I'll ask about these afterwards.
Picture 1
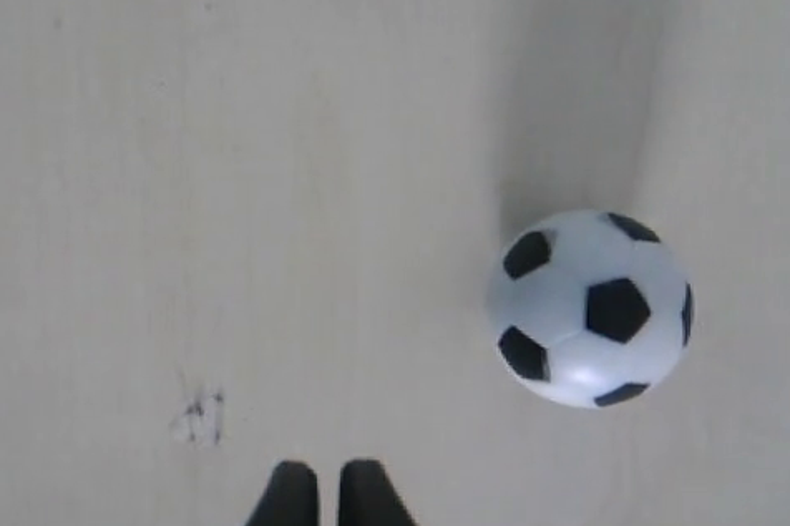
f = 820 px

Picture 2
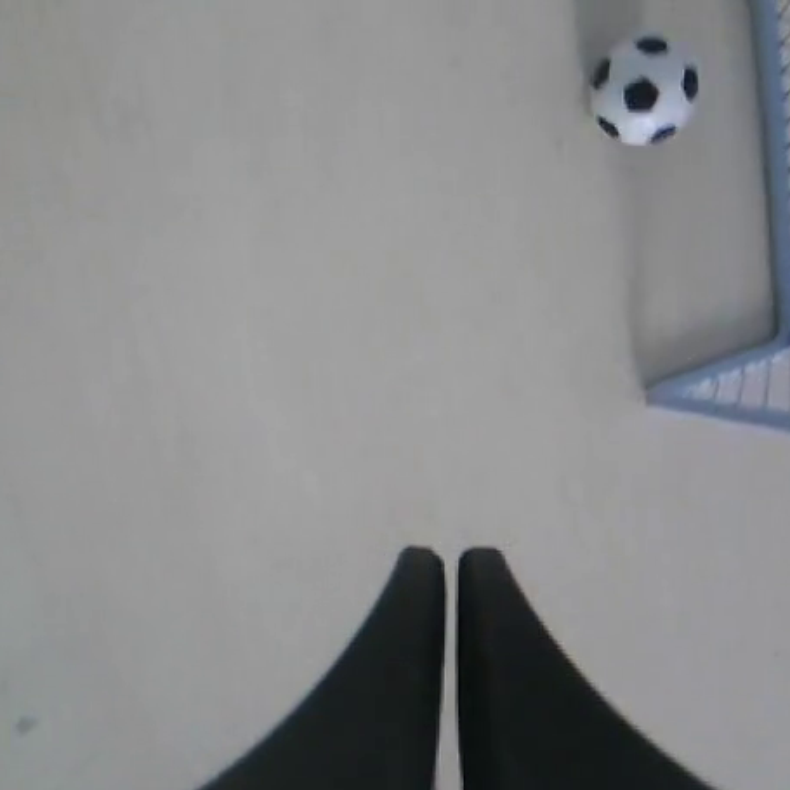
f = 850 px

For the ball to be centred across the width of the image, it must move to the left.
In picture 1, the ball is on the right.
